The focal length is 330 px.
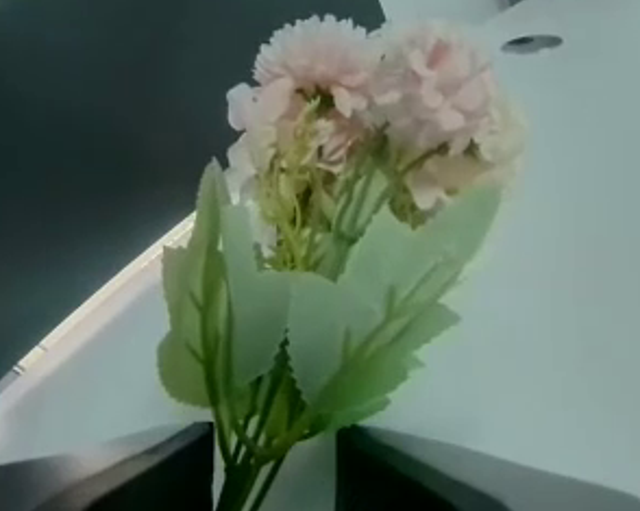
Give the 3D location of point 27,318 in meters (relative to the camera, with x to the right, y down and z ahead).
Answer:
(-0.235, 0.050, 0.203)

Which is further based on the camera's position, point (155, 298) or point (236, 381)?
point (155, 298)

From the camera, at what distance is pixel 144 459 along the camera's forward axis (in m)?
0.060

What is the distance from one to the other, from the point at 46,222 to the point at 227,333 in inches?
8.28

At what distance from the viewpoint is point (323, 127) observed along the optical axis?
110mm

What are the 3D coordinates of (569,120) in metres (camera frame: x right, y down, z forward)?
(0.164, -0.088, 0.184)

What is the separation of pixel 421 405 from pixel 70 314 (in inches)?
10.66

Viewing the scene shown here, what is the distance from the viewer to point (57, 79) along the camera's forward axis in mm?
165

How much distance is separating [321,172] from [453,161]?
4.5 cm

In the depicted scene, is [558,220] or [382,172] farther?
[558,220]

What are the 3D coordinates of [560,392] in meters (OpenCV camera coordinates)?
(0.076, 0.042, 0.088)

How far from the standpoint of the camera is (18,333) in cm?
20.2

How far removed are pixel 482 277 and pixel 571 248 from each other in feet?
0.133

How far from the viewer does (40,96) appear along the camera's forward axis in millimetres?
162

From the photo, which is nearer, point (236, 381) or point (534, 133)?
point (236, 381)

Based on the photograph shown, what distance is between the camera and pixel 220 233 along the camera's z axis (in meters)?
0.085

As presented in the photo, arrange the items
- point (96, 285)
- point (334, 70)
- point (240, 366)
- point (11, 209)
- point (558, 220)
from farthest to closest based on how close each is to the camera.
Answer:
point (96, 285), point (11, 209), point (558, 220), point (334, 70), point (240, 366)

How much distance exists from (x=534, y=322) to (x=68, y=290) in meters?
0.298

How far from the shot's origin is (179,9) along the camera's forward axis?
19.4 cm

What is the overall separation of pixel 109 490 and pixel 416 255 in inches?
3.37

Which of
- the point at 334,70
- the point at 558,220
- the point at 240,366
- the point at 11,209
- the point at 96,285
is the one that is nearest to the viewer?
the point at 240,366

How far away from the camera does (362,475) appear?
74 millimetres

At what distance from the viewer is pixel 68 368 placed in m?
0.199
